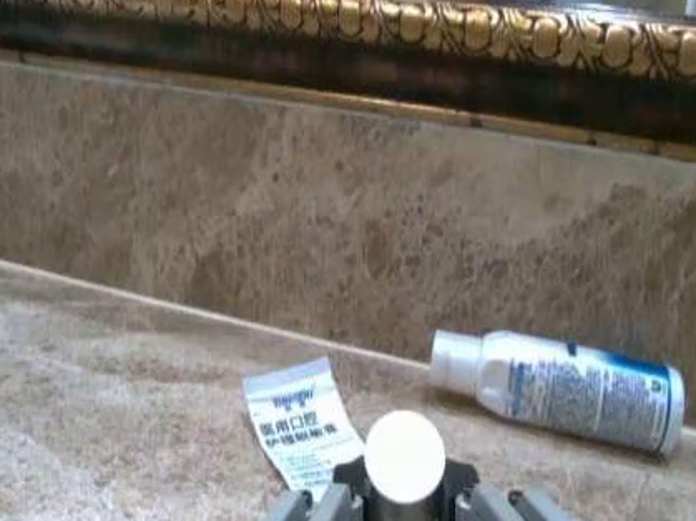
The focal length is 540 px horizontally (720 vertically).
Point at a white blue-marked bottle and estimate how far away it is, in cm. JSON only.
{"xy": [562, 387], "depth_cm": 30.6}
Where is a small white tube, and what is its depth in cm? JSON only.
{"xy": [404, 457], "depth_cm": 19.5}
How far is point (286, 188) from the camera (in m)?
0.38
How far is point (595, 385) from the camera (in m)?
0.30
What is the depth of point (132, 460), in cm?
24.7
